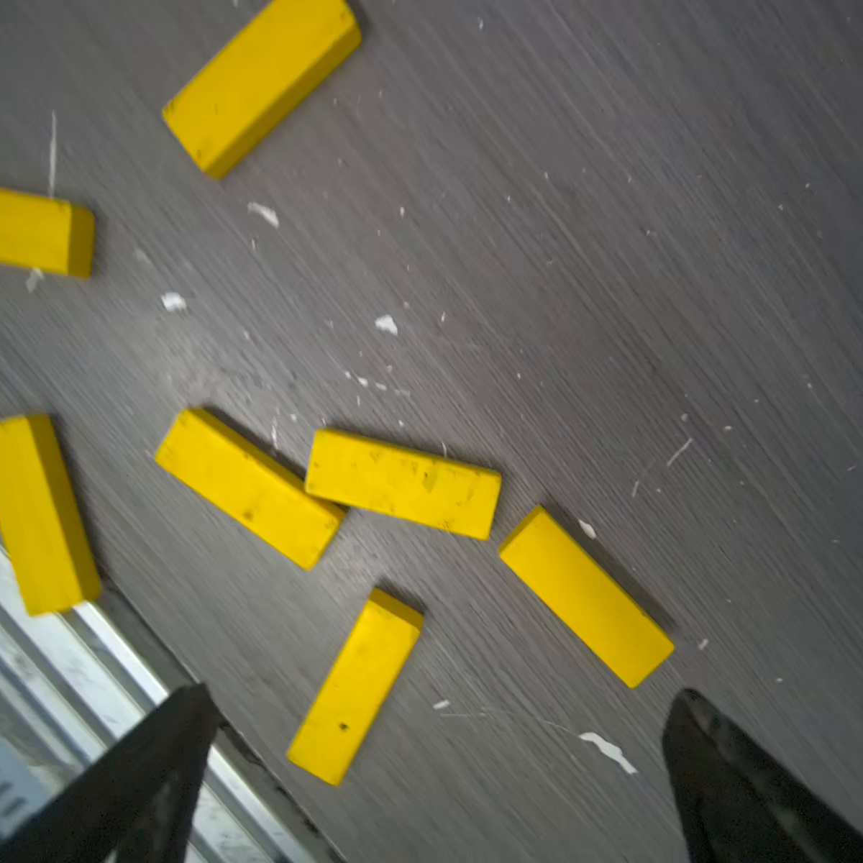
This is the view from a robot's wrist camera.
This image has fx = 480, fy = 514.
<question>Lateral offset, tool tip to the block seen at <298, 40>?</question>
<answer>7.1 centimetres left</answer>
<question>What's the approach-axis offset to the block seen at <298, 40> from the fingertips?</question>
<answer>19.1 centimetres</answer>
